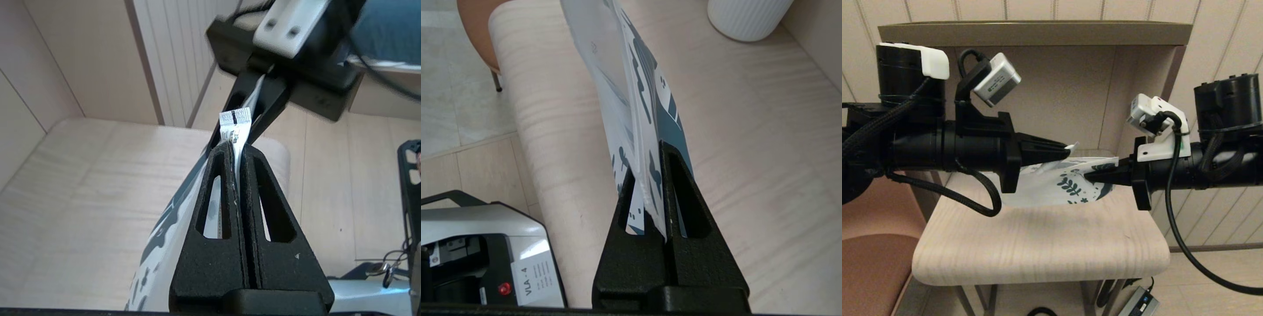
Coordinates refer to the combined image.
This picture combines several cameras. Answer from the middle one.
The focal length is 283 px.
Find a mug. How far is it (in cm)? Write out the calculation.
Location: (745, 17)
Opposite edges: (710, 20), (780, 20)
Apparent span = 780 − 710 = 70 px
Physical span ≈ 8.1 cm
Distance from the camera = focal length × physical span / apparent span = 283 × 8.1 / 70 = 32.7 cm
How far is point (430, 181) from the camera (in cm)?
101.4
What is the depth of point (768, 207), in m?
0.260
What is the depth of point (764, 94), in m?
0.323
